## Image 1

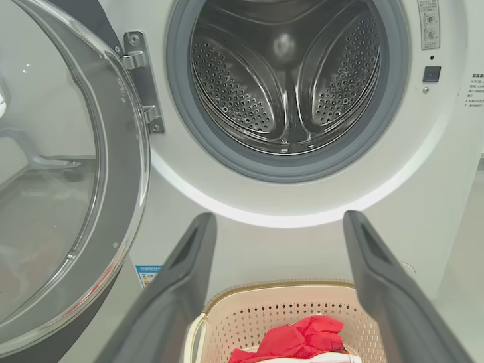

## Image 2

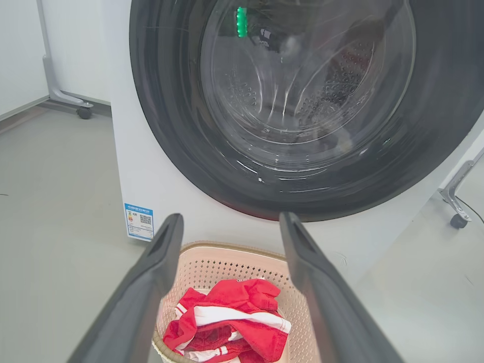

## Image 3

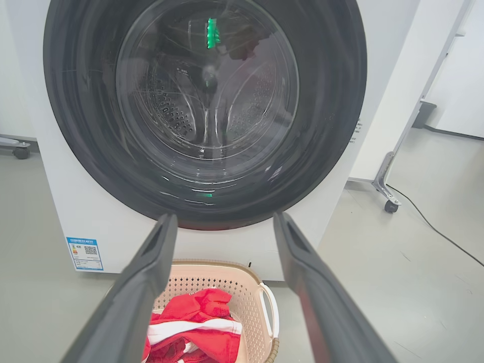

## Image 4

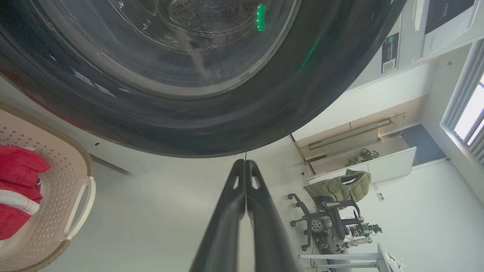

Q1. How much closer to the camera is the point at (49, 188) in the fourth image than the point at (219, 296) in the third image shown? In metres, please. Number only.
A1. 0.176

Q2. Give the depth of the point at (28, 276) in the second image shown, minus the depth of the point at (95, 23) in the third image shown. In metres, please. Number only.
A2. 0.119

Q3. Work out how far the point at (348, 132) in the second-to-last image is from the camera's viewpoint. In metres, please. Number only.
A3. 0.367

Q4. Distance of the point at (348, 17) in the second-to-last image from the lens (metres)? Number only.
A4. 0.302

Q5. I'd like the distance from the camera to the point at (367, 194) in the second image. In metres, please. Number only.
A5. 0.371

